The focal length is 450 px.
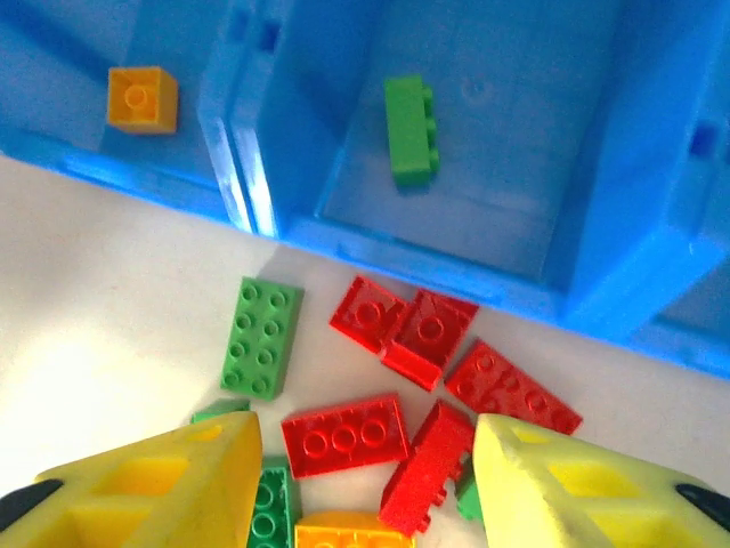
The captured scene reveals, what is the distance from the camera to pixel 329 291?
0.855 feet

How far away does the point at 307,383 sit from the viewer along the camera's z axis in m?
0.26

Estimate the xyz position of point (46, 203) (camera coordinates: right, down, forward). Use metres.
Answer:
(-0.205, -0.046, 0.287)

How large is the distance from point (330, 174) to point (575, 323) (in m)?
0.15

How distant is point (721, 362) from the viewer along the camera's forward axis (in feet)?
0.60

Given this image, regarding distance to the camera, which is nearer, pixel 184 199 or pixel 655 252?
pixel 655 252

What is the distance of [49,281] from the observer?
0.29 metres

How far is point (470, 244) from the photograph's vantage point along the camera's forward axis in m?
0.25

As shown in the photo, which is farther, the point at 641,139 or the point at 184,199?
the point at 184,199

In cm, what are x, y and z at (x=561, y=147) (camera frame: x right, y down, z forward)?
(10.7, -6.8, 24.0)

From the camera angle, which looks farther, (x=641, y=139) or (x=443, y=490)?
(x=443, y=490)

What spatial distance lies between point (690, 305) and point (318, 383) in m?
0.20

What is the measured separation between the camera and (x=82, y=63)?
257 millimetres

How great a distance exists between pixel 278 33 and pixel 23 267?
0.25 m

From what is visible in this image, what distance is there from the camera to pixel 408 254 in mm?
199

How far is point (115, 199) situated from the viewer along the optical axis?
281 millimetres

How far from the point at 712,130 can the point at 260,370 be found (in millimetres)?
218

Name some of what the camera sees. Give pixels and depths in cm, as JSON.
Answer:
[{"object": "orange brick", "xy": [142, 98], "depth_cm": 25.3}]
